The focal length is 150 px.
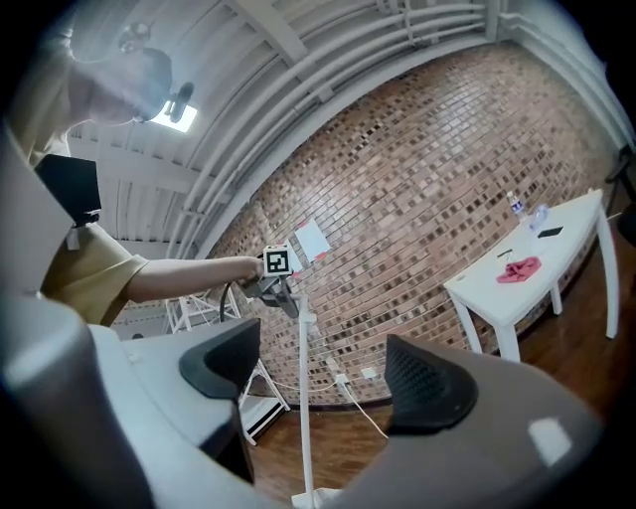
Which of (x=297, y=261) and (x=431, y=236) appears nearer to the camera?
(x=431, y=236)

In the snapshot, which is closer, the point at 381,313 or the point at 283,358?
the point at 381,313

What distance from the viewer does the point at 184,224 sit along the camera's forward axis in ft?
6.449

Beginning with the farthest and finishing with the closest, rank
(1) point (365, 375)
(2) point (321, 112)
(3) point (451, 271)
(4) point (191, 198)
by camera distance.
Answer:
(4) point (191, 198)
(2) point (321, 112)
(1) point (365, 375)
(3) point (451, 271)

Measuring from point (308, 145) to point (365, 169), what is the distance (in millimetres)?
630

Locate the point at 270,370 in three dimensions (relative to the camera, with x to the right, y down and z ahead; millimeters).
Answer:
(-527, 1341, 1345)

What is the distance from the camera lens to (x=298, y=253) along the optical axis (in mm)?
1229

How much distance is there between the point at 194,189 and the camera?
1264 millimetres

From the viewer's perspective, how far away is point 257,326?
81 millimetres

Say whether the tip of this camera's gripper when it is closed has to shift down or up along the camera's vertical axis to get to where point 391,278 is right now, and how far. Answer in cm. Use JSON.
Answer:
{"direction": "down", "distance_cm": 14.3}

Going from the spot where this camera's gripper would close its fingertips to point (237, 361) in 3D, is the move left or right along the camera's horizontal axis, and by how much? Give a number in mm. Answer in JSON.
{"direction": "left", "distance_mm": 33}

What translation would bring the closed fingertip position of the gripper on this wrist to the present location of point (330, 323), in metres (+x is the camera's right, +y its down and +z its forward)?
(0.095, 0.520, 0.965)

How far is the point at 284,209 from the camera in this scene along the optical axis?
1.325 m

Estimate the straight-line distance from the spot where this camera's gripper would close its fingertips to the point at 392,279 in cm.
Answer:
93.5

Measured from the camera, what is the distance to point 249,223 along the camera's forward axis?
155.0 cm

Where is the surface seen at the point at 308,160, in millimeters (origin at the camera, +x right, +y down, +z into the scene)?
(-92, -787, 1238)

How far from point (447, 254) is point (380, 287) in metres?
0.476

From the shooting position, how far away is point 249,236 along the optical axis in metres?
1.535

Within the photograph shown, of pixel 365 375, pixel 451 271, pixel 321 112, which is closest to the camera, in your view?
pixel 451 271

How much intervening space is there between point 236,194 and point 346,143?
4.725 ft

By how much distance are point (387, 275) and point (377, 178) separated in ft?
2.205

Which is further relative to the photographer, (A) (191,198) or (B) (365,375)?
(A) (191,198)

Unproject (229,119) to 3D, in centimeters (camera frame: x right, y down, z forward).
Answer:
(-94.7, -135.7, 115.6)

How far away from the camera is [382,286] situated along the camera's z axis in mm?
924

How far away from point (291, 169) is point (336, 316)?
1.338m

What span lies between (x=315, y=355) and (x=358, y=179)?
144.5 centimetres

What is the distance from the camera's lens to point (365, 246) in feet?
3.243
